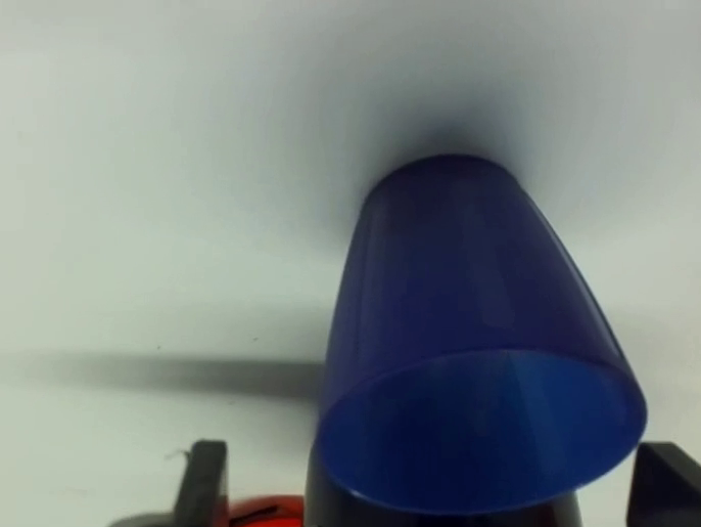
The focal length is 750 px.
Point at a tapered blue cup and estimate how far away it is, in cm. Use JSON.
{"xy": [484, 405], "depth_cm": 21.5}
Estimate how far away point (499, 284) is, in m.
0.166
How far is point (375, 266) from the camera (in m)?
0.186
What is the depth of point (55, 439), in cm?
34.8
